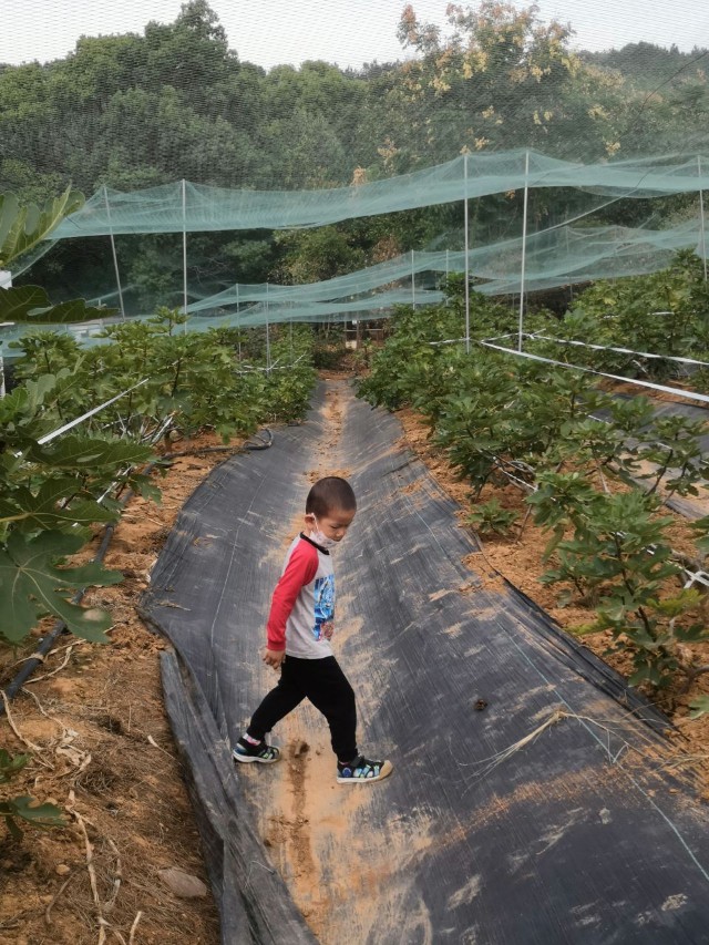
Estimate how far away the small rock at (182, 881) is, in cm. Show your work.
Edge pixels: (158, 872), (206, 896)
Actual span ≈ 15.3 cm
Span in the image = √((206 − 158)² + (896 − 872)²) = 54 px
Focal length ≈ 910 px
Depth = focal length × actual span ÷ span in the image = 910 × 15.3 ÷ 54 = 257.8 cm
